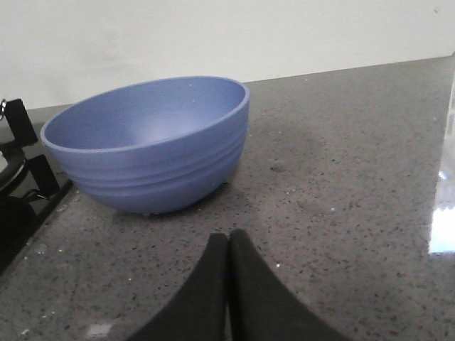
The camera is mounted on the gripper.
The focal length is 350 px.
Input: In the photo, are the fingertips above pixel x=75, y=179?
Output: no
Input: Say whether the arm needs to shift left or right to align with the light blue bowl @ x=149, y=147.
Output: left
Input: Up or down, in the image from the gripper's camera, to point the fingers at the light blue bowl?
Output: up
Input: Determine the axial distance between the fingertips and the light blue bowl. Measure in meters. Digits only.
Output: 0.083
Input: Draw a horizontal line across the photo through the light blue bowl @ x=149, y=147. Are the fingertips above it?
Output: no
